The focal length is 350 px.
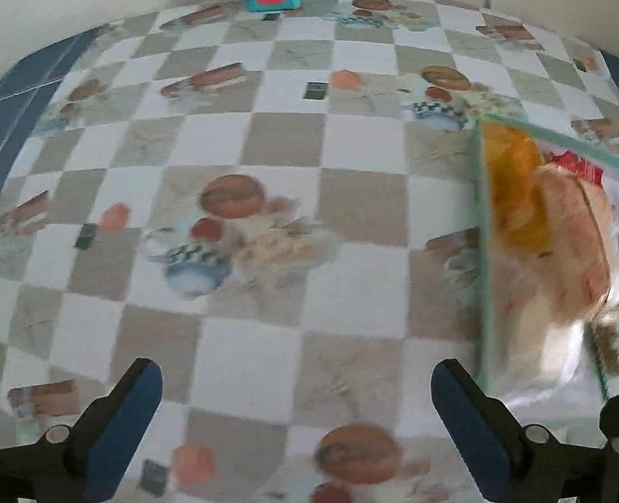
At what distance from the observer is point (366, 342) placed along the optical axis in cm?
20.7

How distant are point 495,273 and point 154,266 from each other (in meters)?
0.233

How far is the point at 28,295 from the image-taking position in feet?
0.764

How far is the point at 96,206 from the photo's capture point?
263 mm

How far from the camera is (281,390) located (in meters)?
0.198

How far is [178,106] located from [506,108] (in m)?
0.323

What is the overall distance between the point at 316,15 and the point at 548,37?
1.095ft

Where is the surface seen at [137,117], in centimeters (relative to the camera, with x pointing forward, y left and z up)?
(30.4, 17.4, 13.9)

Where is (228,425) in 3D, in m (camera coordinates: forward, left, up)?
(0.190, 0.049, -0.107)

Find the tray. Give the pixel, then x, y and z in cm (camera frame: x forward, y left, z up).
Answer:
(484, 240), at (20.6, -11.4, 0.8)

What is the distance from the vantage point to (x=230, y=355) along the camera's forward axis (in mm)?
209

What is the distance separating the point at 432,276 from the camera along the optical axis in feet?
0.726

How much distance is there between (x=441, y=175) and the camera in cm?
25.2

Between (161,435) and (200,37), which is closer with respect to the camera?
(161,435)

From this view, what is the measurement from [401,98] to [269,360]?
9.77 inches

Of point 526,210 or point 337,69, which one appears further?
point 337,69

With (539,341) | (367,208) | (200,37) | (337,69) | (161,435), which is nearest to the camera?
(539,341)

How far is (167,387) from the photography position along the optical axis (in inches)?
7.92
